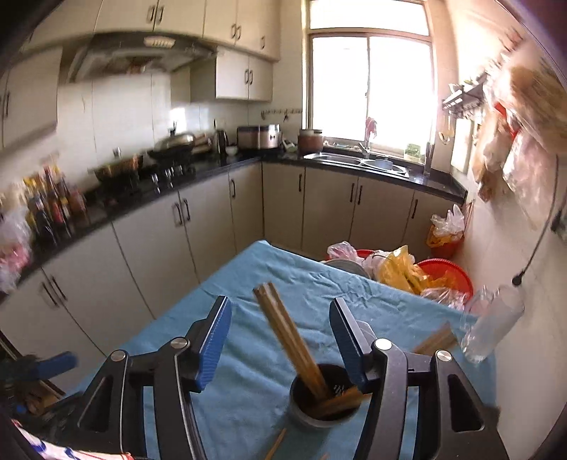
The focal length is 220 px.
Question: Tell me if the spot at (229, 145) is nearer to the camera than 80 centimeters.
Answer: No.

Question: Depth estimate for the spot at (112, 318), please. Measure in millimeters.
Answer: 804 millimeters.

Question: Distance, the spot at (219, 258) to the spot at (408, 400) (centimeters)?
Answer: 140 centimeters.

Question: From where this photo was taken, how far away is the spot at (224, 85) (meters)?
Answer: 1.26 meters.

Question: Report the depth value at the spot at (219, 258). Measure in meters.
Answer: 1.48 meters.

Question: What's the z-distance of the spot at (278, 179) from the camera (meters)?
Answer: 1.57 meters.

